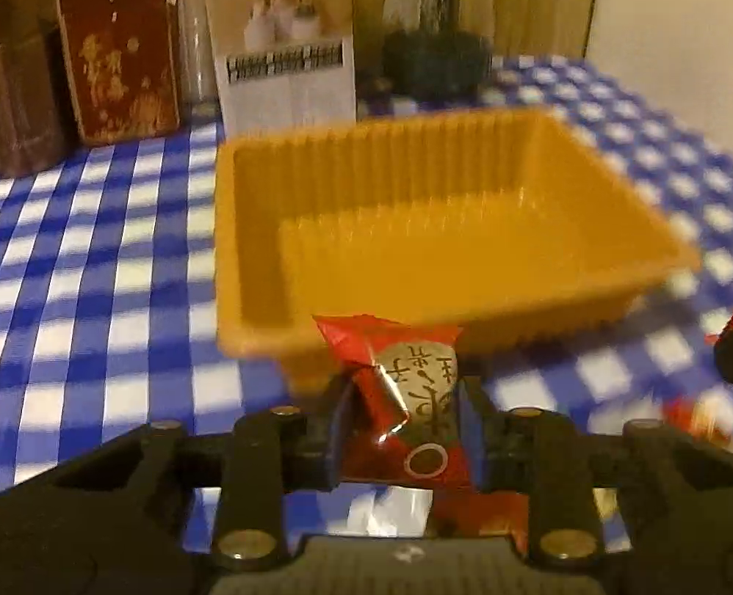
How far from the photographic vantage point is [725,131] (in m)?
0.52

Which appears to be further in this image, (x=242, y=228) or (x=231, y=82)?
(x=231, y=82)

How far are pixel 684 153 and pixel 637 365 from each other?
33.9cm

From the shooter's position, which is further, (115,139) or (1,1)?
(115,139)

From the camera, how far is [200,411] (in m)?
0.29

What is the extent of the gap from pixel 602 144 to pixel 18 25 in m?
0.59

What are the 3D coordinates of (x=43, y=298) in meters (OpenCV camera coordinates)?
(-0.233, 0.005, 0.347)

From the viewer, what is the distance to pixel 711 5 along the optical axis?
18.64 inches

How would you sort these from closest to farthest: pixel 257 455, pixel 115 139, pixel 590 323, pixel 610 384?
pixel 257 455
pixel 610 384
pixel 590 323
pixel 115 139

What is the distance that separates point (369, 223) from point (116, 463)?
0.35 meters

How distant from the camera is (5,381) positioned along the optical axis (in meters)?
0.29

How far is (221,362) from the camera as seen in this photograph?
1.040ft

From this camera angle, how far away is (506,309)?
260 millimetres

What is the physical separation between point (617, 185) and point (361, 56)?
1.318 feet

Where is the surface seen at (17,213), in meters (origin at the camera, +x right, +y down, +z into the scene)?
(-0.319, -0.070, 0.424)

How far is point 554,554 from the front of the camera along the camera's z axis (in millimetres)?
60

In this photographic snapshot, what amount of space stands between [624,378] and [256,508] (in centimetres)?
28.5

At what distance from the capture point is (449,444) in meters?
0.14

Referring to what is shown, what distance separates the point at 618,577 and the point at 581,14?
80.7cm

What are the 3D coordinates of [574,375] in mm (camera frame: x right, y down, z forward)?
(121, 47, 305)

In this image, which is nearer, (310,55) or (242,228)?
(242,228)

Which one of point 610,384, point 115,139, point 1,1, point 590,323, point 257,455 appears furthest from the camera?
point 115,139

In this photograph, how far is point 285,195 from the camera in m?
0.41
